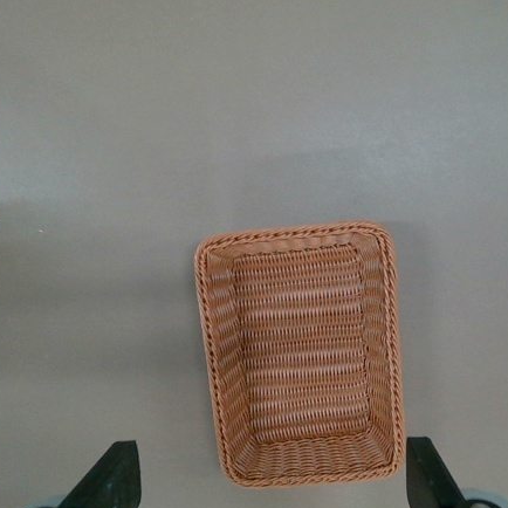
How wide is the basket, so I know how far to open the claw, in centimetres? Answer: ~24.1 cm
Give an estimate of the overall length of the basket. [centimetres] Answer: ~33.8 cm
